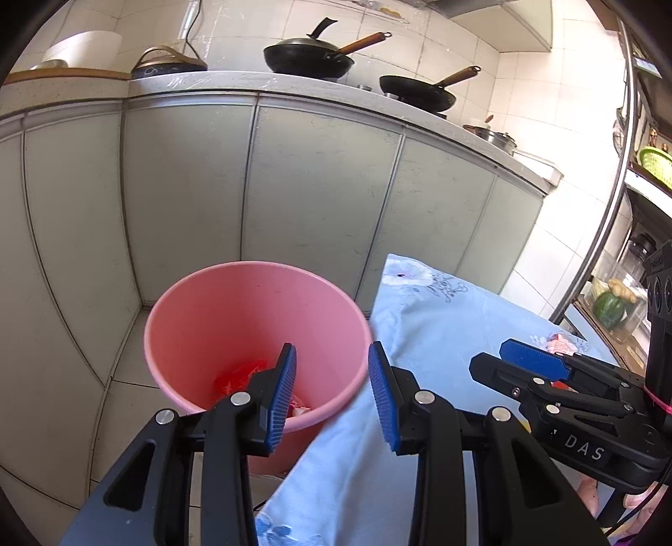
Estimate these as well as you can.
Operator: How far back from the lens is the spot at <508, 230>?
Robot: approximately 0.900 metres
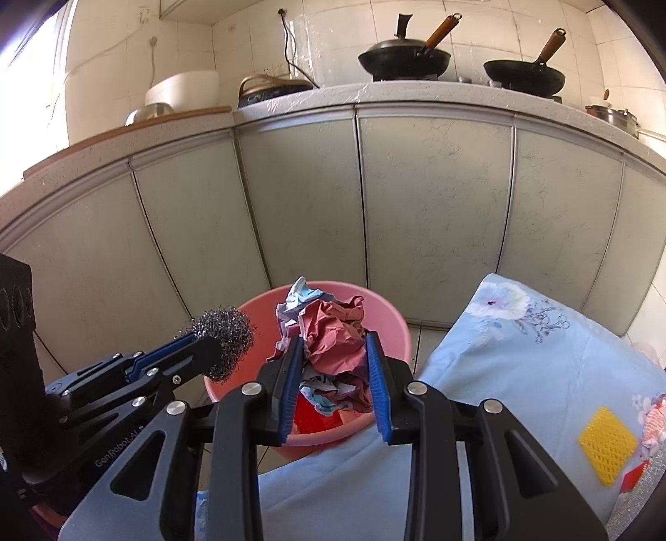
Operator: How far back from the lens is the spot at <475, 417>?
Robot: approximately 0.065 metres
